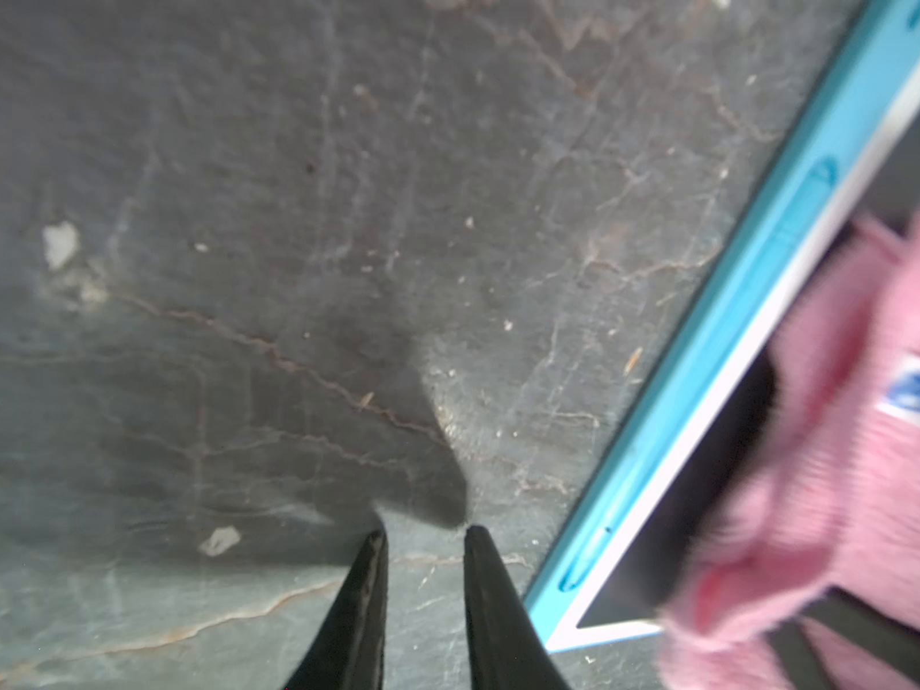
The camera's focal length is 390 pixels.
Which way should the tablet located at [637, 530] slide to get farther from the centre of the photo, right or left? Right
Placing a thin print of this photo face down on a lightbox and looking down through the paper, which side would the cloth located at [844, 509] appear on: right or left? Left
